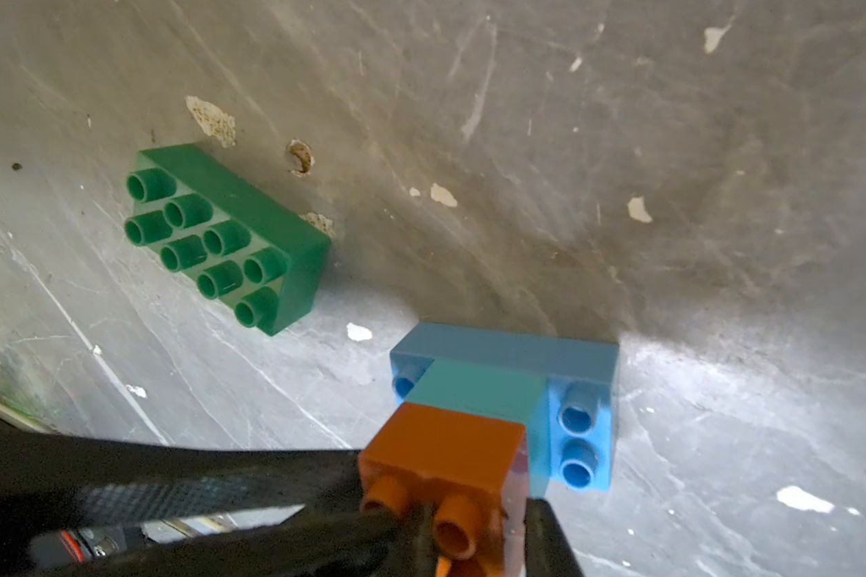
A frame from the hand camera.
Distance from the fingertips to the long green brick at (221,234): 10 cm.
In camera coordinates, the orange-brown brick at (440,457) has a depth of 9 cm.
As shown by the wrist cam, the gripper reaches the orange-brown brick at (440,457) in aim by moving up.
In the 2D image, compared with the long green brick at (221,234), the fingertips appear lower.
